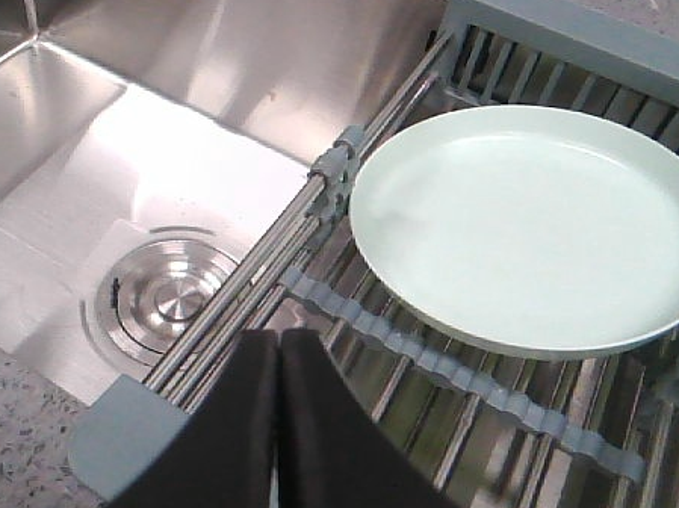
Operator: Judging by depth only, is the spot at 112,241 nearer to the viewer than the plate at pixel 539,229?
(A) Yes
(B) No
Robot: B
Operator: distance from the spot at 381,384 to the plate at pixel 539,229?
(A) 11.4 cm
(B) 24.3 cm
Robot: A
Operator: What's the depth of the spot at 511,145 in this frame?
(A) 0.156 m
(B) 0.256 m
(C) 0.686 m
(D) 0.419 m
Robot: D
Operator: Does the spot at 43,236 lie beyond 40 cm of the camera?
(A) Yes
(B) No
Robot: A
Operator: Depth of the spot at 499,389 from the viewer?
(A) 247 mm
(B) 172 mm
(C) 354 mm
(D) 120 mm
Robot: C
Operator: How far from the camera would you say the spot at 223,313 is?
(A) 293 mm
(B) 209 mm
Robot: A
